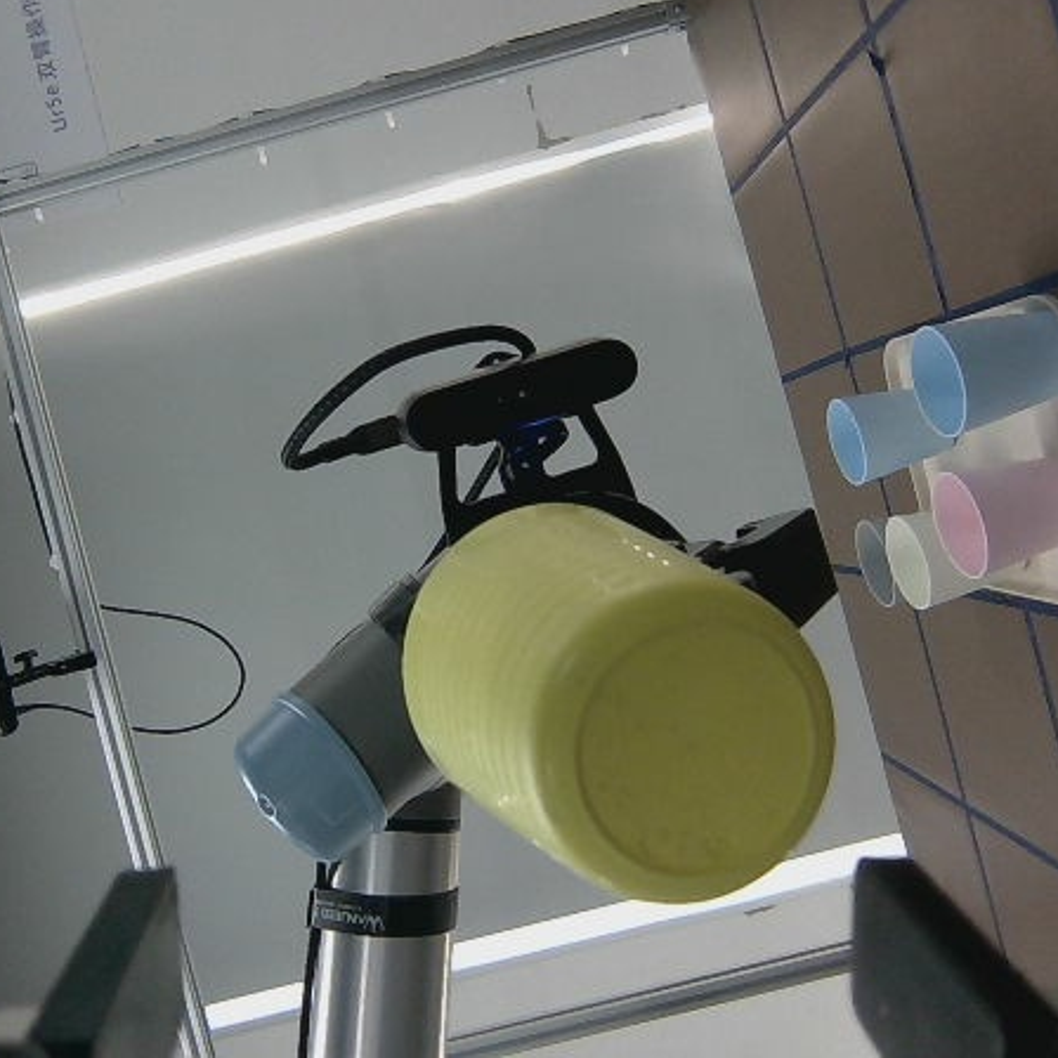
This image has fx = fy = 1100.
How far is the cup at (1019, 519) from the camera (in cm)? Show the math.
Actual size ≈ 6.1 cm
Edge pixels: (1000, 469), (1033, 554)
Size in pixels = √((1033 − 1000)² + (554 − 469)²) = 91 px
Distance = focal length × actual size / size in pixels = 1100 × 6.1 / 91 = 73.7 cm
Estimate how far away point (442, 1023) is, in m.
0.605
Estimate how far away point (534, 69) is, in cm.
139.9
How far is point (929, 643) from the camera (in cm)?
109.6
